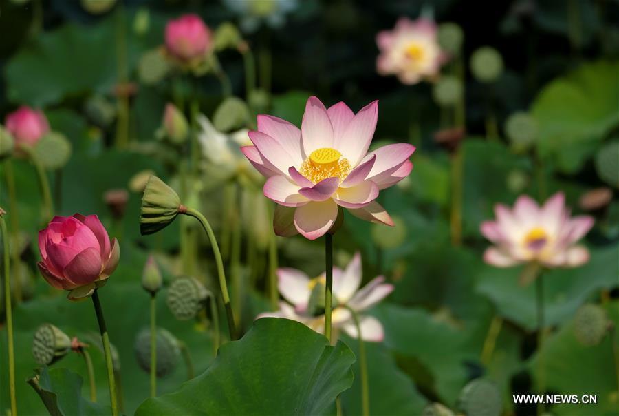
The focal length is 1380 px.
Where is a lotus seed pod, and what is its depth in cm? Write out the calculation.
Position in the image: (157, 206)
Endpoints: (151, 233), (163, 181)
Size in the image = sqrt((163 - 151)^2 + (233 - 181)^2) = 53 px
Actual size ≈ 6.7 cm
Distance from the camera = focal length * actual size / size in the image = 1380 * 6.7 / 53 = 174.5 cm
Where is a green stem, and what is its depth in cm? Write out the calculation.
Position in the image: (219, 266)
Endpoints: (195, 210), (235, 338)
Size in the image = sqrt((235 - 195)^2 + (338 - 210)^2) = 134 px
Actual size ≈ 17.0 cm
Distance from the camera = focal length * actual size / size in the image = 1380 * 17.0 / 134 = 175.1 cm
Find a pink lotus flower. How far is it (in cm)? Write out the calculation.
Position in the image: (325, 167)
Endpoints: (256, 168), (412, 164)
Size in the image = sqrt((412 - 256)^2 + (168 - 164)^2) = 156 px
Actual size ≈ 19.9 cm
Distance from the camera = focal length * actual size / size in the image = 1380 * 19.9 / 156 = 176.0 cm
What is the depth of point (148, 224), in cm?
170.9
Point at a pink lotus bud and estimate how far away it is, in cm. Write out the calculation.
Position in the image: (77, 254)
Endpoints: (56, 217), (95, 288)
Size in the image = sqrt((95 - 56)^2 + (288 - 217)^2) = 81 px
Actual size ≈ 10.1 cm
Distance from the camera = focal length * actual size / size in the image = 1380 * 10.1 / 81 = 172.1 cm
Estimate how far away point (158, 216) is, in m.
1.711
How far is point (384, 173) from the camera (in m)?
1.725
